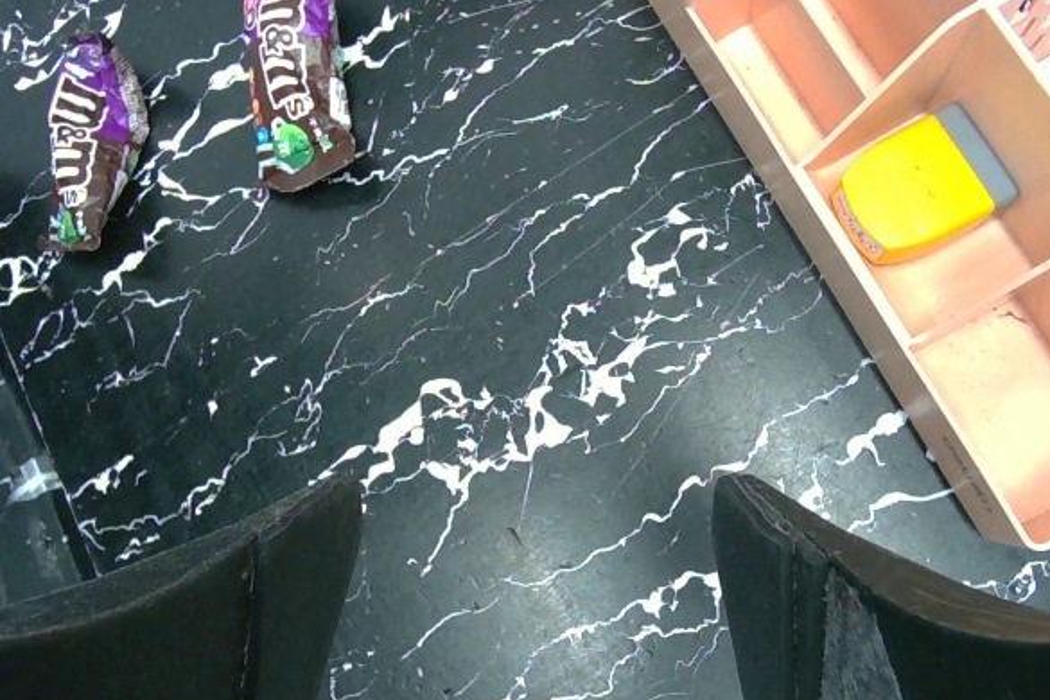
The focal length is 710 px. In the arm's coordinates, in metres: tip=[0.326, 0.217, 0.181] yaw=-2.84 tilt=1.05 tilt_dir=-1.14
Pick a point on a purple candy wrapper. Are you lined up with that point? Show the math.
Purple candy wrapper: pixel (97, 113)
Spot straight below the gripper: (630, 503)
Offset right in the picture: about -0.276 m
Offset up in the picture: about 0.206 m
Picture right, in the arm's axes = (cos(yaw), sin(yaw)) = (cos(-2.84), sin(-2.84)) = (-0.955, -0.297)
Picture up, in the arm's axes = (-sin(yaw), cos(yaw)) = (0.297, -0.955)
Move = offset right * picture right + offset up * picture up = -0.276 * (-0.955, -0.297) + 0.206 * (0.297, -0.955) = (0.325, -0.115) m
Target = tip + move = (0.326, 0.217) + (0.325, -0.115) = (0.651, 0.102) m
Length of the move = sqrt(0.325^2 + (-0.115)^2) = 0.345 m
Lined up (within 0.02 m)? 0.345 >= 0.02, so no
